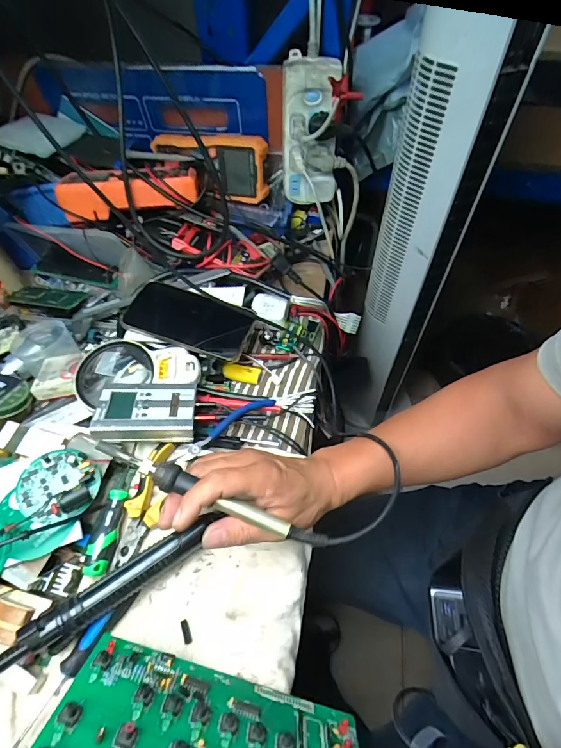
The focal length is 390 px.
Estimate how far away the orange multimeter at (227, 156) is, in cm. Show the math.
Edges: (151, 149), (268, 151)
True size ≈ 17.6 cm
Apparent size = √((268 - 151)² + (151 - 149)²) = 117 px
Depth = focal length · true size / apparent size = 390 · 17.6 / 117 = 58.7 cm
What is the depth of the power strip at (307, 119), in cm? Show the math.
Edges: (310, 56), (310, 205)
True size ≈ 20.8 cm
Apparent size = 205 - 56 = 149 px
Depth = focal length · true size / apparent size = 390 · 20.8 / 149 = 54.4 cm
